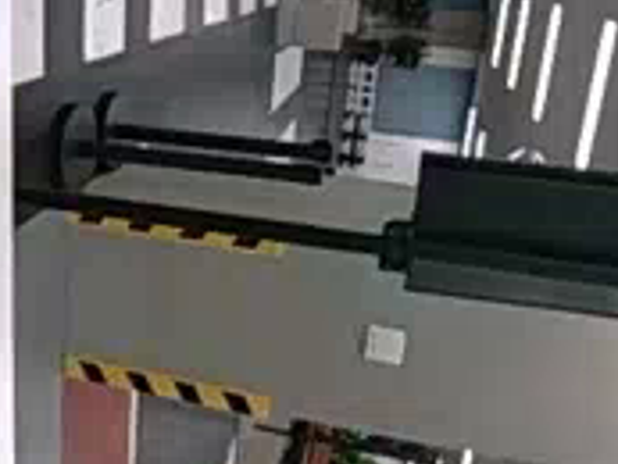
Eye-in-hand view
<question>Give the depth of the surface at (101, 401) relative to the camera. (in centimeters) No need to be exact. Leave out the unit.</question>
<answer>340</answer>
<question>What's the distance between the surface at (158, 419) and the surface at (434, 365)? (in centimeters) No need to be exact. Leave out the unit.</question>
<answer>226</answer>
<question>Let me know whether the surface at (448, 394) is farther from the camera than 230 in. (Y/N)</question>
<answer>N</answer>
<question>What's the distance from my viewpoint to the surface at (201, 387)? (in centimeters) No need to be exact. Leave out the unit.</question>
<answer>281</answer>
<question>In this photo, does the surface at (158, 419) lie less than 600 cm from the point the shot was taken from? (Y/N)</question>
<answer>Y</answer>
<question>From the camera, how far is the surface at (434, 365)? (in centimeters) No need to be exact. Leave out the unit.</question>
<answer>267</answer>
